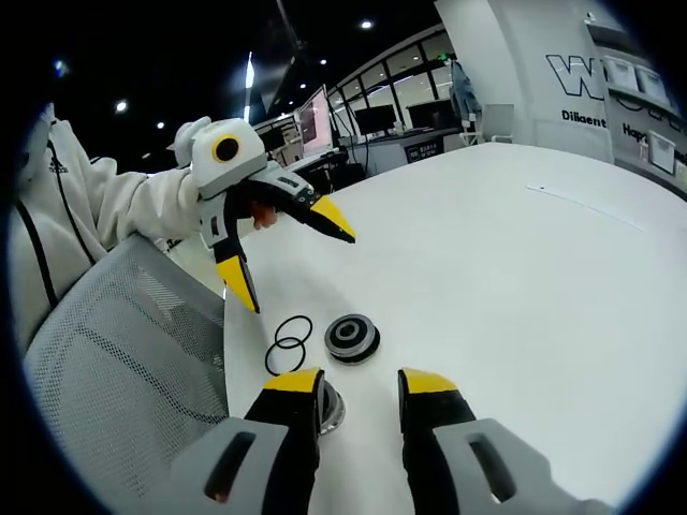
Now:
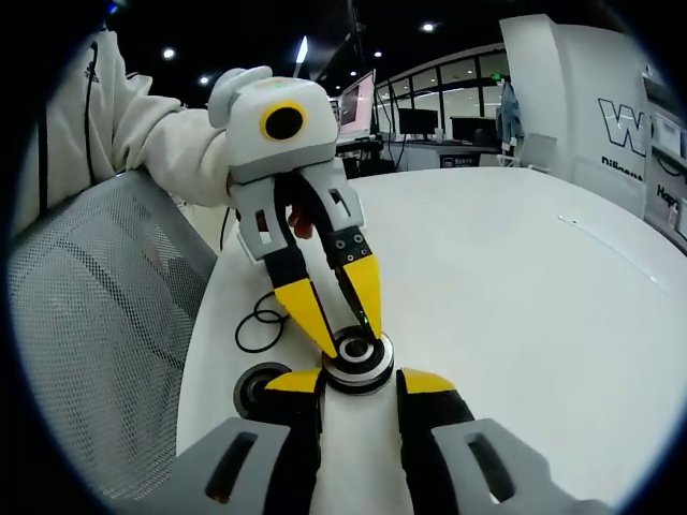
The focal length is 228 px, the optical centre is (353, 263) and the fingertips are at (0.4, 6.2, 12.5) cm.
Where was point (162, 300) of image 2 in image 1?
[176, 359]
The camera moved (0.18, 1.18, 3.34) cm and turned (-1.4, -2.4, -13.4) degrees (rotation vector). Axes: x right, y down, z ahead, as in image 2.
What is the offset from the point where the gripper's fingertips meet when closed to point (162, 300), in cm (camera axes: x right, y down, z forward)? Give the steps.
Match in image 1: (176, 359)
Lens distortion: too large to triangulate
Estimated depth ≈ 18.9 cm
Right of the camera ≈ -21.7 cm
Down from the camera ≈ 4.2 cm
Offset = (right, down, depth) - fingertips = (-21.7, 4.2, 18.9) - (0.4, 6.2, 12.5) = (-22.1, -2.0, 6.4) cm
Is that point where the fingertips would close? no
